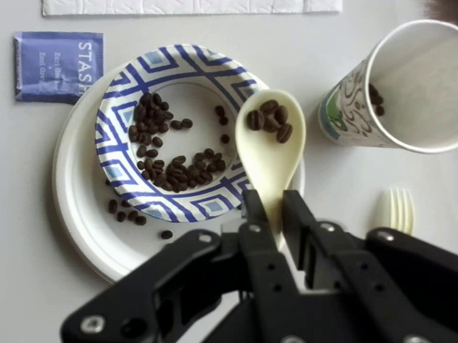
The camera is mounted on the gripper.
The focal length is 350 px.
Relative to the camera, the white plate @ 82,214 sits at a depth of 0.313 m.
The estimated depth of the blue packet @ 59,66 from the camera is 0.314 m.
For the blue packet @ 59,66, the width is 0.078 m.
The distance between the lens and the cup @ 417,90 is 0.295 m.
The scene depth at the blue-patterned bowl @ 188,64 is 0.303 m.
Taking depth into account, the cup @ 417,90 and the blue-patterned bowl @ 188,64 are 0.196 m apart.
